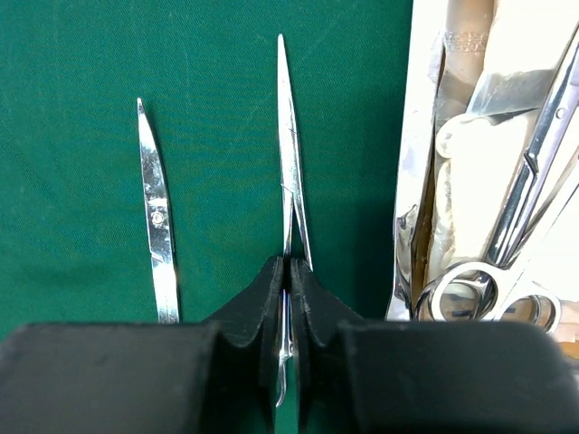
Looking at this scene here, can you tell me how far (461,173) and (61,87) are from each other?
157 millimetres

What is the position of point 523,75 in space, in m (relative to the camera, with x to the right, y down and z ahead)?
(0.072, -0.043, 0.107)

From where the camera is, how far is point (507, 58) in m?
0.107

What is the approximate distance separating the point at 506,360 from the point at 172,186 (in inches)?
5.33

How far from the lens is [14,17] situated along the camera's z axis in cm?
13.8

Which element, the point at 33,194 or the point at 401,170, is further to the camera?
the point at 33,194

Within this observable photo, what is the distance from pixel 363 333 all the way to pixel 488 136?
0.348 feet

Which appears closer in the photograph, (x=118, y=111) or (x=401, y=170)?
(x=401, y=170)

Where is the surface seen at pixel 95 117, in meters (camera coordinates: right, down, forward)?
(-0.078, -0.040, 0.143)

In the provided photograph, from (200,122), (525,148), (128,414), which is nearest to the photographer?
(128,414)

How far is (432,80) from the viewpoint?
115 mm

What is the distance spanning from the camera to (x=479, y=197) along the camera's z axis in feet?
0.399

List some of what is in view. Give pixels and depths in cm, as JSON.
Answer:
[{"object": "slim silver instrument", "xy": [289, 163], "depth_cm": 13.9}]

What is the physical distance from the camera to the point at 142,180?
0.481 ft

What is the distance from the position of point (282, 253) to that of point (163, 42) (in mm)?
94

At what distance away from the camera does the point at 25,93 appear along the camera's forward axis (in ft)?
0.473

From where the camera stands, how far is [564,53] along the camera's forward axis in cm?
10.3

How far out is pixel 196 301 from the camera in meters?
0.156
